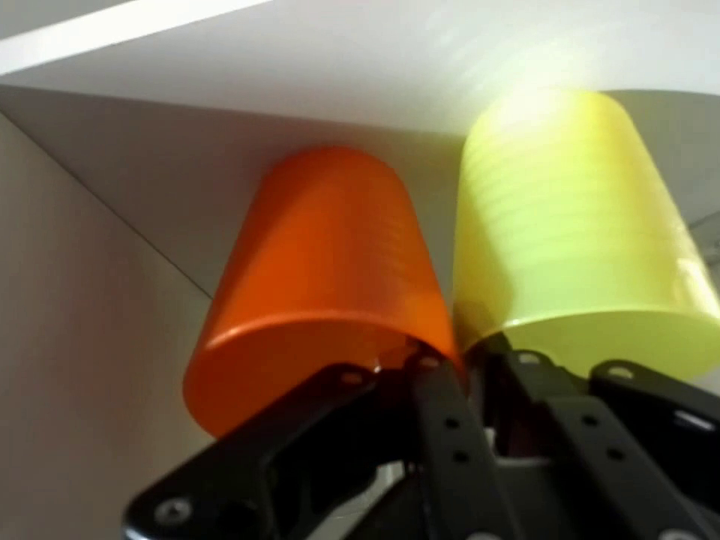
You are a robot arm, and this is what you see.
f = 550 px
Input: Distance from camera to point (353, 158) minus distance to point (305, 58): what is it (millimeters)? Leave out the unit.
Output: 32
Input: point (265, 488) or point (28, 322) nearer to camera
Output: point (265, 488)
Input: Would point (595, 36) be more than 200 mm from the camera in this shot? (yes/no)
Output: no
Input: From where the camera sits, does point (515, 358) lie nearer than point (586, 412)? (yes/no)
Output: no
